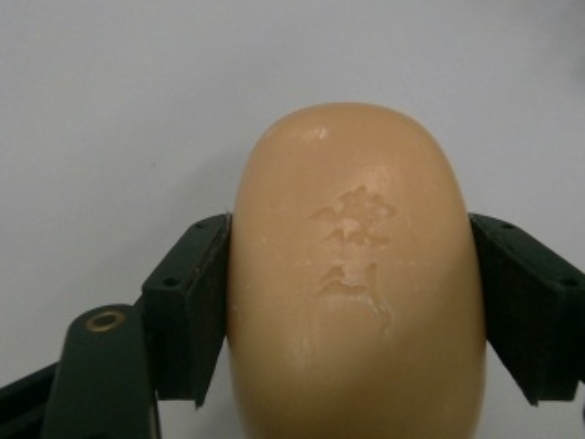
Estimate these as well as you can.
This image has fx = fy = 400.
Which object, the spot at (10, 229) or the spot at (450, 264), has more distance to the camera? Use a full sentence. Of the spot at (10, 229) and the spot at (450, 264), the one sitting further away is the spot at (10, 229).
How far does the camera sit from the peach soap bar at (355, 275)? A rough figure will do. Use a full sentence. The estimated depth of the peach soap bar at (355, 275) from the camera is 7 cm.
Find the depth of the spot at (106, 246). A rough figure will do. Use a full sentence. The spot at (106, 246) lies at roughly 14 cm from the camera.
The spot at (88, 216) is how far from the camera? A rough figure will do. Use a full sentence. The distance from the camera to the spot at (88, 216) is 15 cm.
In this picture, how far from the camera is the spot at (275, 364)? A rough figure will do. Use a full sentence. The spot at (275, 364) lies at roughly 7 cm from the camera.
